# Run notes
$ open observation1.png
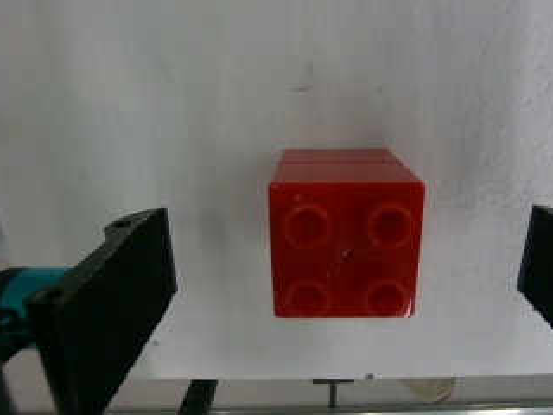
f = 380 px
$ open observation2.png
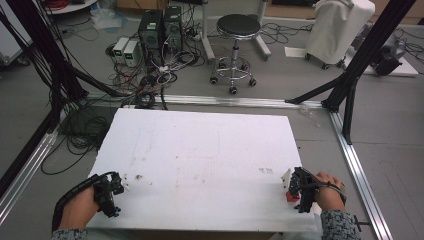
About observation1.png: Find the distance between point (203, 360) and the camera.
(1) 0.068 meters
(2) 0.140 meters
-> 2
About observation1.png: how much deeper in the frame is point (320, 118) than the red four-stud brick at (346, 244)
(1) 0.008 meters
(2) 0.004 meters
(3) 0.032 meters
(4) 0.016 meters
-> 3
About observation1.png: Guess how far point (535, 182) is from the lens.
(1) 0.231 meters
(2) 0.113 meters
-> 2
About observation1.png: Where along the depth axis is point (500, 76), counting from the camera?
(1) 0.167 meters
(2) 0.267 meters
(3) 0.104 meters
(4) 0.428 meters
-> 3
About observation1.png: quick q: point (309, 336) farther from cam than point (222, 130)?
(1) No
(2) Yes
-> 2
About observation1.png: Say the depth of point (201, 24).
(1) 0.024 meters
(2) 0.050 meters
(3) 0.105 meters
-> 3
